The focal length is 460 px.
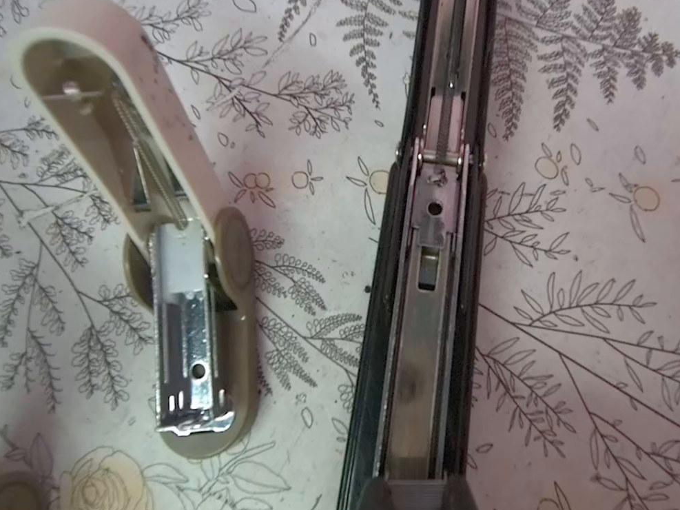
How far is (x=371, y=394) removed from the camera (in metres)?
0.135

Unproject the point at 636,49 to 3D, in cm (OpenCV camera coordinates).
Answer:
(10.6, -6.9, 14.8)

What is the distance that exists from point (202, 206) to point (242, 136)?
0.047 m

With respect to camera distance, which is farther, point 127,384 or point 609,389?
point 127,384

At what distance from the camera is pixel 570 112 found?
0.486ft

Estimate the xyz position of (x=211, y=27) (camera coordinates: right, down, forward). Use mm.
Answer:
(-45, -78, 178)

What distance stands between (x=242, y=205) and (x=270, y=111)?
0.108 ft

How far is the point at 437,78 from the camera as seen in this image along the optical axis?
0.129m

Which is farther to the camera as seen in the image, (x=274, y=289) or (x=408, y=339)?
(x=274, y=289)

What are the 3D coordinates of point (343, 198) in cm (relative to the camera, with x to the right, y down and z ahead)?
(0.2, -1.8, 15.7)

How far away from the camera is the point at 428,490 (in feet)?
0.296

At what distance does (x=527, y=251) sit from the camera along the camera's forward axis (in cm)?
14.2

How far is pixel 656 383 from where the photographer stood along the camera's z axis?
0.128 meters

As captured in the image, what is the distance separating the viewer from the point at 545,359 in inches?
5.32

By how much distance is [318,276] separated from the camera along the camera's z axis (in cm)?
15.4

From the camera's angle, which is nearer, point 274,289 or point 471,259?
point 471,259

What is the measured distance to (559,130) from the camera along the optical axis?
0.485 feet

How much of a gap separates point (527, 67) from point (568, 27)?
0.022 m

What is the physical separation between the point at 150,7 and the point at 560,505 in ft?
0.693

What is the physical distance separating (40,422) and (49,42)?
112 millimetres

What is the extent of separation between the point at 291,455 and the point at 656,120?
157mm
